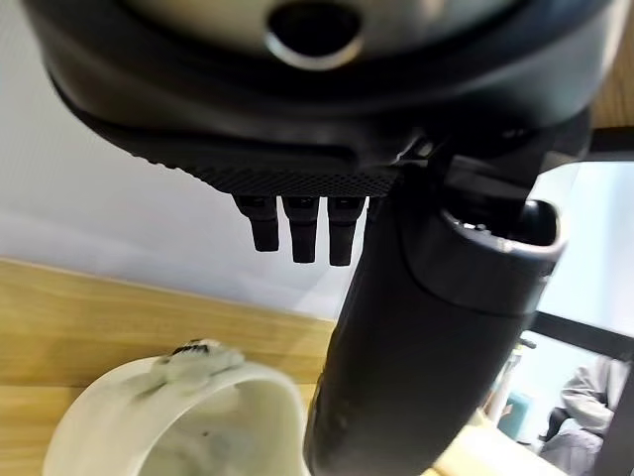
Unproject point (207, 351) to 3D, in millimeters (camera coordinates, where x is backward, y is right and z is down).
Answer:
(-161, -66, 53)

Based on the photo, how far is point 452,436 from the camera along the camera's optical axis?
74mm

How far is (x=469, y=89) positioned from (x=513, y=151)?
14 mm

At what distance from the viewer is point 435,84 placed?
45mm

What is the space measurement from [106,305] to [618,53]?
419 mm

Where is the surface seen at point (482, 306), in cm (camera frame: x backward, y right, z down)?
(-5.5, 2.8, 1.0)

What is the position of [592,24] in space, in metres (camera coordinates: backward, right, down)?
(-0.039, 0.035, -0.030)

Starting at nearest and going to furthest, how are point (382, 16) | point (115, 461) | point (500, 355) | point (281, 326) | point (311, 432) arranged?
point (382, 16), point (500, 355), point (311, 432), point (115, 461), point (281, 326)

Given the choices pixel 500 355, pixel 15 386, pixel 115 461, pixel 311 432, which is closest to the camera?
pixel 500 355

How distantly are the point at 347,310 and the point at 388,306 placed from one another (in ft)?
0.047

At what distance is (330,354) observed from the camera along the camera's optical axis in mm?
79

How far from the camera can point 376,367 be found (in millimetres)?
66

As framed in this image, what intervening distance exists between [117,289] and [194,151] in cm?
20.5

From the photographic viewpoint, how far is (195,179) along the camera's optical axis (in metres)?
0.263

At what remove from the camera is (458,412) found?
0.069 m

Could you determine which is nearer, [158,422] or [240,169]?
[240,169]

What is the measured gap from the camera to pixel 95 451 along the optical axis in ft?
0.442

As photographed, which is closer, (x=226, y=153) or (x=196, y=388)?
(x=226, y=153)

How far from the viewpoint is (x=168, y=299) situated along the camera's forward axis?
238mm

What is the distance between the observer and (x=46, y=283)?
194 millimetres

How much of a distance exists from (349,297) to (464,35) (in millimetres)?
52

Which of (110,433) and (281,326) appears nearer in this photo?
(110,433)

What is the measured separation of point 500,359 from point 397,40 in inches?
2.37
